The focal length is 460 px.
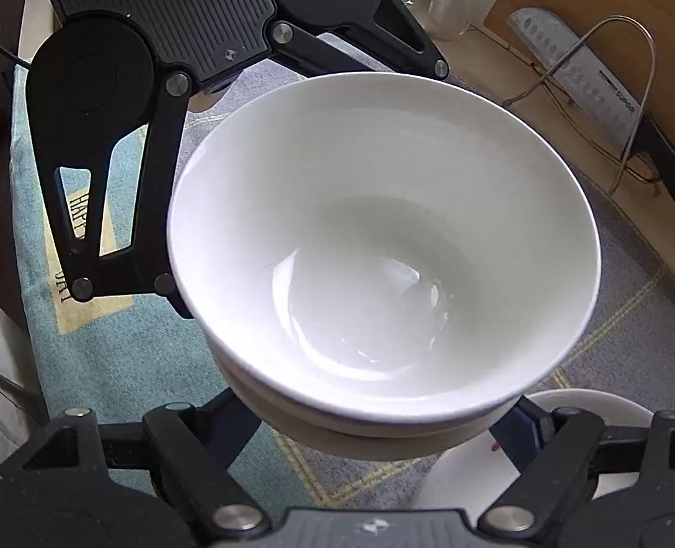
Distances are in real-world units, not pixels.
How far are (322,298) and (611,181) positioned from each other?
1.138 ft

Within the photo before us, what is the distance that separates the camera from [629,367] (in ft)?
0.85

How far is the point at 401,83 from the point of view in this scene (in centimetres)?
13.2

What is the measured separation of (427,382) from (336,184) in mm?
68

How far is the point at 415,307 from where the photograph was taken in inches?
5.43

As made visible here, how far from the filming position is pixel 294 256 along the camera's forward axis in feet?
0.47

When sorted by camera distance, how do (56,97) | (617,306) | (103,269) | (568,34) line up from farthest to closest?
1. (568,34)
2. (617,306)
3. (103,269)
4. (56,97)

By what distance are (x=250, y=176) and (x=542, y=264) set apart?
84 millimetres

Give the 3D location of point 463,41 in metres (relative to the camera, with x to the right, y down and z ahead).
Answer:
(0.148, -0.283, 0.494)

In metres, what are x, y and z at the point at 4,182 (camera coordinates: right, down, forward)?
(-1.240, -0.334, 1.358)

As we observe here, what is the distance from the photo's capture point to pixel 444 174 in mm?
142

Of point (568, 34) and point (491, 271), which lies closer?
point (491, 271)

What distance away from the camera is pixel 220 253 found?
4.55 inches

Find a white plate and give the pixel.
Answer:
(454, 478)

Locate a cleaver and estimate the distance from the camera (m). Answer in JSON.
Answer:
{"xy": [590, 82], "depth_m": 0.328}

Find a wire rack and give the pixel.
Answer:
[633,39]

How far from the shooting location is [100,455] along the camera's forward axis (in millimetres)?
74

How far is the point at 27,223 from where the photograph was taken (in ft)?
0.94

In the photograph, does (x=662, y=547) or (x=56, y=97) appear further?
(x=56, y=97)

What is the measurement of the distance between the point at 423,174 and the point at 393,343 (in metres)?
0.06
